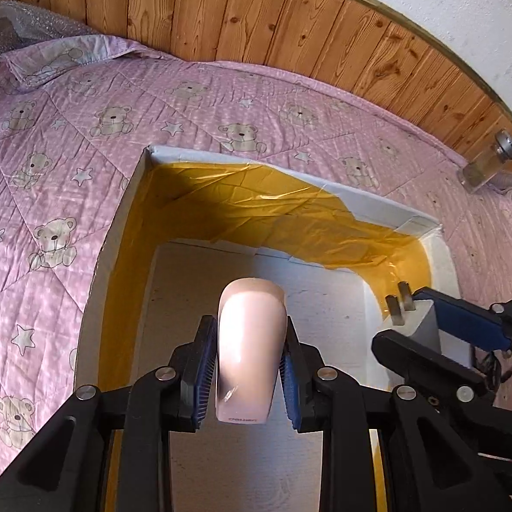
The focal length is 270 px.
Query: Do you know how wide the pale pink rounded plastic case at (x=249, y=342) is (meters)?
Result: Best guess: 0.024 meters.
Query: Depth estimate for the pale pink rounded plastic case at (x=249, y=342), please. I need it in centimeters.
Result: I'd estimate 8.9 centimeters.
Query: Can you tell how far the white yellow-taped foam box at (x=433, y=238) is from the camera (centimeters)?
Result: The white yellow-taped foam box at (x=433, y=238) sits about 17.5 centimeters away.
